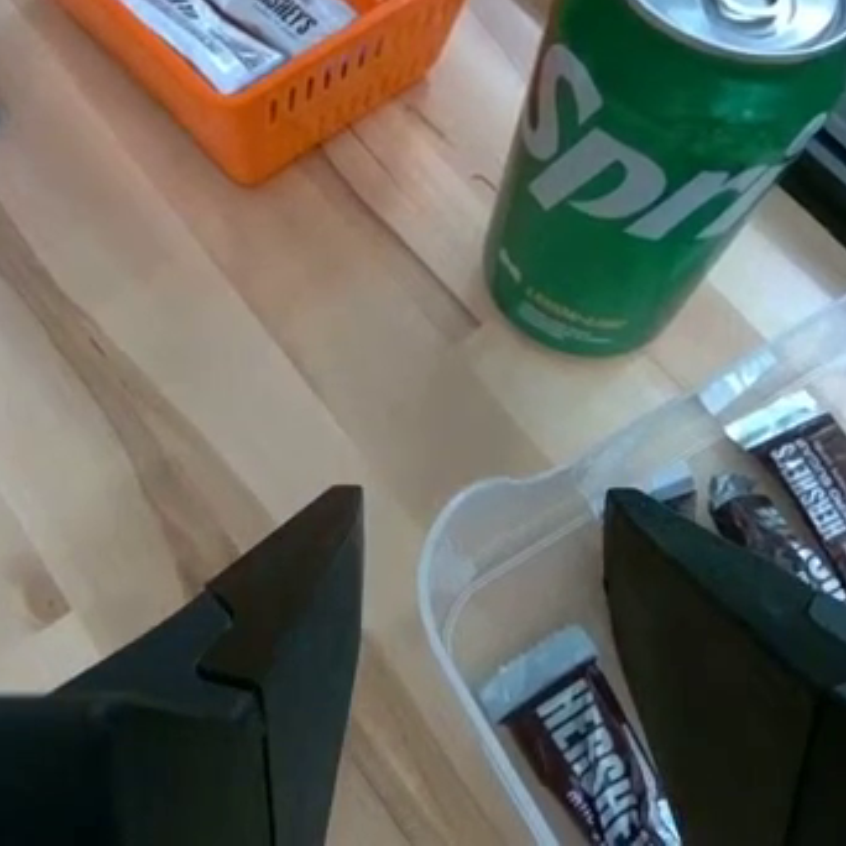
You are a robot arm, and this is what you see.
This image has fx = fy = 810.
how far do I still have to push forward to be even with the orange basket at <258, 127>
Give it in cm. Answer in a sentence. Depth-wise, along the approach, the orange basket at <258, 127> lies in front of the fingers by 15.2 cm.
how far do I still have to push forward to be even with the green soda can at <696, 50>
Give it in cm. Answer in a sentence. Depth-wise, along the approach, the green soda can at <696, 50> lies in front of the fingers by 6.7 cm.
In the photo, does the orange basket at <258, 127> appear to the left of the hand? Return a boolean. true
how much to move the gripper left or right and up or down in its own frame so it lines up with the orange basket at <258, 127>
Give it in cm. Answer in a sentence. The in-plane displacement from the gripper axis to the orange basket at <258, 127> amounts to 6.0 cm left and 4.7 cm up.
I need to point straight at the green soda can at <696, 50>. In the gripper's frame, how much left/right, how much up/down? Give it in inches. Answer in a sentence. To line the gripper up with the green soda can at <696, 50> in its own frame, it should move 1.5 in right and 2.5 in up.
